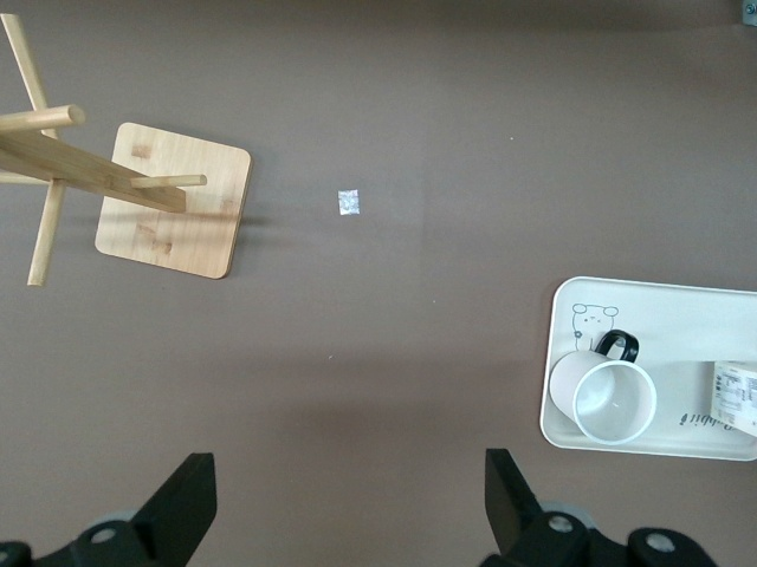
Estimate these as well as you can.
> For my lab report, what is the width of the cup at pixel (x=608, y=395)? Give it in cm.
About 9.7 cm.
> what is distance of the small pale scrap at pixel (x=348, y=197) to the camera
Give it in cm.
About 56.7 cm.
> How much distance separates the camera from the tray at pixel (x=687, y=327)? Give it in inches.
About 23.1 in.
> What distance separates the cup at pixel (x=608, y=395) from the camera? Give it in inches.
About 23.2 in.
